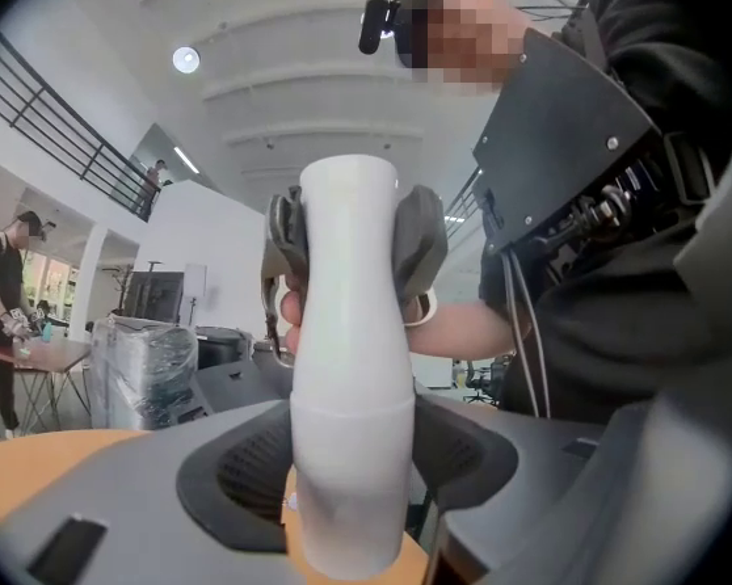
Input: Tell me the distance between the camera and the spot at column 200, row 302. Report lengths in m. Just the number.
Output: 2.86
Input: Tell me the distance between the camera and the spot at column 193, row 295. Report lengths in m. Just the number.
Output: 2.48
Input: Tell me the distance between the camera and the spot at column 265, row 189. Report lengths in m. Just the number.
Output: 7.53
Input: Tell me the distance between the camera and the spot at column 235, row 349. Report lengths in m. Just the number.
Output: 1.96
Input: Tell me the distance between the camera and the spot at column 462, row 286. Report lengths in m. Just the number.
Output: 7.04
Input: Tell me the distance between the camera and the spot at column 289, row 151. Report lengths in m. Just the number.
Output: 5.88
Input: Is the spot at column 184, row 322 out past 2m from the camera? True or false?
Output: True.
